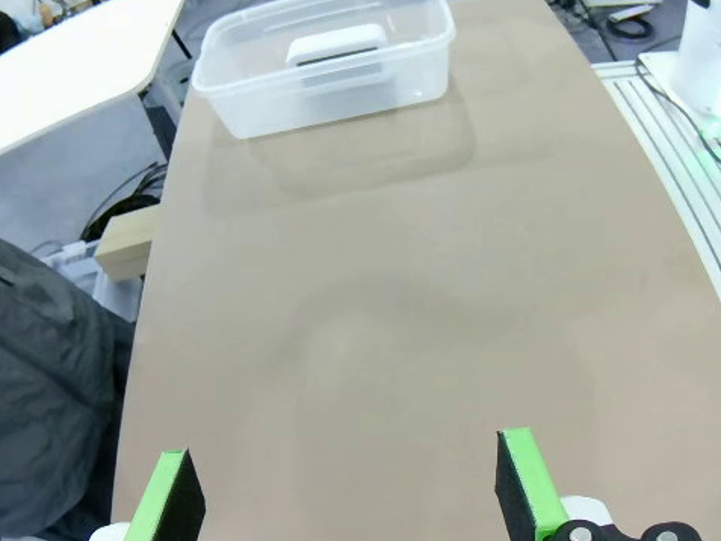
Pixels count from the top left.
(1) Does the gap between the lens and point [88, 207] exceed 500 cm?
A: No
B: Yes
Solution: A
(2) what's the real distance point [570, 135] to point [88, 207]
A: 219.8 cm
B: 111.1 cm
Solution: A
(3) what is distance of point [269, 434] to the camera
A: 46.7 cm
B: 80.5 cm
Solution: A
(4) please estimate depth for point [569, 49]
A: 138.5 cm
B: 71.1 cm
C: 269.6 cm
D: 36.5 cm
Solution: B
(5) How much deeper does point [570, 135] sit in the image than point [492, 502]?
A: 50.1 cm
B: 13.9 cm
C: 32.7 cm
D: 21.4 cm
Solution: D
